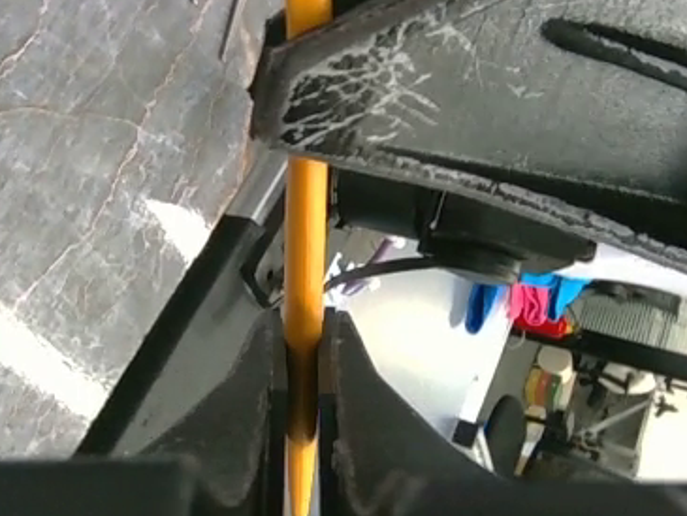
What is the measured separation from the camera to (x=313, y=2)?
0.292ft

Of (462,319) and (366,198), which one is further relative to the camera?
(462,319)

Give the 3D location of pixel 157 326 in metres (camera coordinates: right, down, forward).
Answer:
(-0.089, 0.033, 0.350)

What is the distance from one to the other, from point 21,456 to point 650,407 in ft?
17.182

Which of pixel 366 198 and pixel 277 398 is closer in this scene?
pixel 277 398

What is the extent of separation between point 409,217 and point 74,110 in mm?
204

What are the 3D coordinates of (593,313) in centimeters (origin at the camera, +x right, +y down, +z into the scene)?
(136.3, 30.1, 409.0)

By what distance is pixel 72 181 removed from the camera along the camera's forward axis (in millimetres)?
276

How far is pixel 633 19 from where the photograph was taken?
0.089 meters

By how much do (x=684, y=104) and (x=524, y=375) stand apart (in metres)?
5.155

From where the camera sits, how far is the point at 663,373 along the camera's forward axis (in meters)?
4.013

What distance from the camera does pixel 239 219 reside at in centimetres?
38.5

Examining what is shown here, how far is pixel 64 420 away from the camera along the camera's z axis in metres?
0.301

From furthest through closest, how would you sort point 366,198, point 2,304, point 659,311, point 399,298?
point 659,311 > point 399,298 > point 366,198 > point 2,304

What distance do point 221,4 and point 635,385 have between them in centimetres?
552.5

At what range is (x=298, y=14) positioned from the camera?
0.090 meters

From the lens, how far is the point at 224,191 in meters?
0.363

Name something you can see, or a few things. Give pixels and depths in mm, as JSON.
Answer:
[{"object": "thin orange handle", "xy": [303, 249], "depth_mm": 110}]
